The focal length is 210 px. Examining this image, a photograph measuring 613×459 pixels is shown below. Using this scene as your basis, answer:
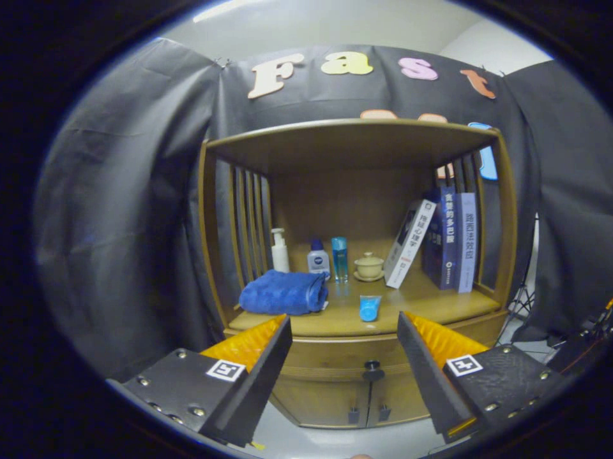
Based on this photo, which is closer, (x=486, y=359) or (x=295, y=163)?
(x=486, y=359)

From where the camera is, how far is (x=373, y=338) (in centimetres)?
27.8

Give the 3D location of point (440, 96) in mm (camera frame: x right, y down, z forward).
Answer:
(549, -707, 598)

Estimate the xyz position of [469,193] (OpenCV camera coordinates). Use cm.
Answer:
(33.1, -9.2, 33.0)

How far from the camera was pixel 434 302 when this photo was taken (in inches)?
13.52

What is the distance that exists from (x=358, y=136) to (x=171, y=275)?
30.52 inches

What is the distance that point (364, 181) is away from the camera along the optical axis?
2.015 feet

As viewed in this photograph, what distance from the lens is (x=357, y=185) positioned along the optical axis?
0.619 m

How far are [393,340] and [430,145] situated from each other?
0.436 metres

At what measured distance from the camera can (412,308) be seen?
0.341 metres

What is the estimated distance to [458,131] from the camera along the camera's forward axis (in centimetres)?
25.6

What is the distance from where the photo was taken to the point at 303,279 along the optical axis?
434mm

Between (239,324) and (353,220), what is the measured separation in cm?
46.0

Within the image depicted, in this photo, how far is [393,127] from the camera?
0.285 meters

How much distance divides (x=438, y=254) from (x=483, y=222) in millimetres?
137

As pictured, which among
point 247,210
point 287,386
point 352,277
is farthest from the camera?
point 352,277

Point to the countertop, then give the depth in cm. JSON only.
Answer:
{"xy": [423, 299], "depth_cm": 36.9}

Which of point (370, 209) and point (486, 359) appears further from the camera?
point (370, 209)
